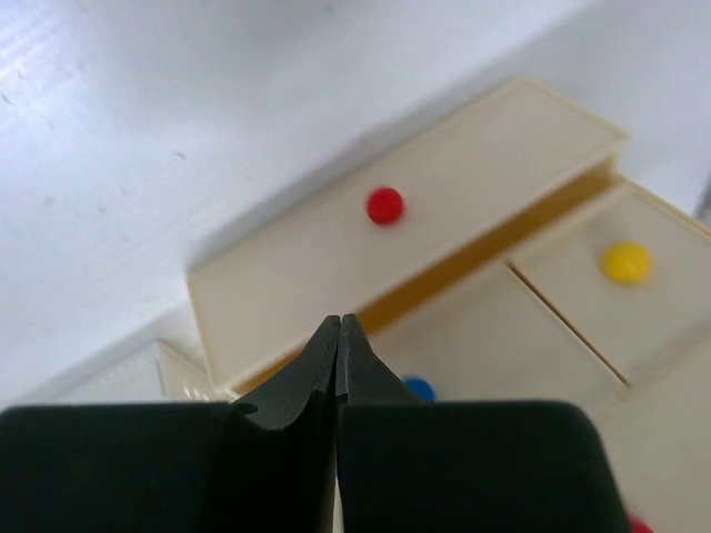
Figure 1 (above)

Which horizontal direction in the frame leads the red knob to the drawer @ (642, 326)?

Right

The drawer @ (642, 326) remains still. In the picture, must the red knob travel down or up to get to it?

Down

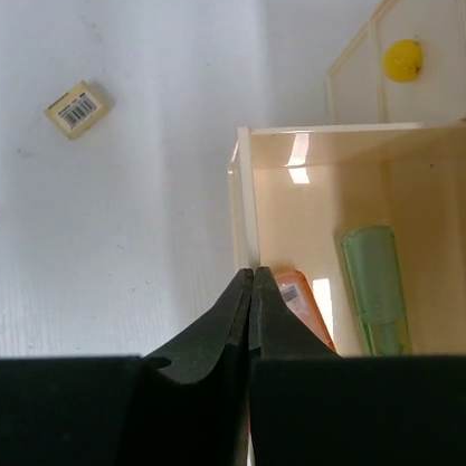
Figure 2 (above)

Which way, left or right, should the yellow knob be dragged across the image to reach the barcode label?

Left

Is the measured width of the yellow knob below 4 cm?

Yes

